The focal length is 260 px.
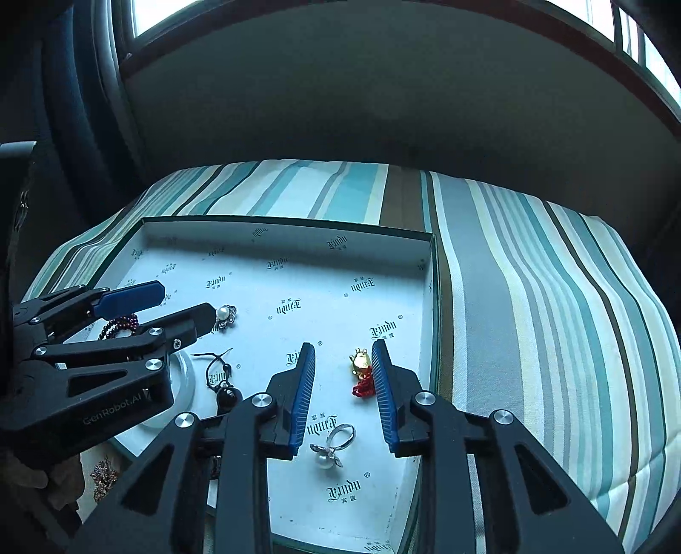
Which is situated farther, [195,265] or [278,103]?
[278,103]

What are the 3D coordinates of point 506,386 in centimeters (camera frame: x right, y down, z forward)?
(11.1, 6.8, 14.3)

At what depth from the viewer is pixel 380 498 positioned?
0.107 metres

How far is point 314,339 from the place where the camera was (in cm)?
17.5

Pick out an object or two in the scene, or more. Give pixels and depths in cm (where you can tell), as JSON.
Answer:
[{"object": "brooch", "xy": [226, 315], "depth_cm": 18.3}, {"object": "striped cloth", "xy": [532, 298], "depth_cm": 18.6}, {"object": "pearl ring", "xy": [334, 448]}, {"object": "red knotted cord", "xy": [364, 388]}]

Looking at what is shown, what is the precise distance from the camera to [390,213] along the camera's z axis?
0.284 metres

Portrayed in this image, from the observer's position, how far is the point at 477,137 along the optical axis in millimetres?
472

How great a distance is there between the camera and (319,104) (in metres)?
0.493

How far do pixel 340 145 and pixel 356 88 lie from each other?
155 millimetres

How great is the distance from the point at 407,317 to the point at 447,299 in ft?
0.130

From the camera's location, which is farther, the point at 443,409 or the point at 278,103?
the point at 278,103

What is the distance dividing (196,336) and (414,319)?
0.465 feet

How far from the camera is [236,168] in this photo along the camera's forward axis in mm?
406

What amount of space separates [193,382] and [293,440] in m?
0.124

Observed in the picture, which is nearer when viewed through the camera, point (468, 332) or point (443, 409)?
point (443, 409)

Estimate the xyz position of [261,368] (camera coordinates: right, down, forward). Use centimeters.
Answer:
(-5.5, 5.5, 16.2)

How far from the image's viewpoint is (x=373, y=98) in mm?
463

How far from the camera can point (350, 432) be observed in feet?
0.439
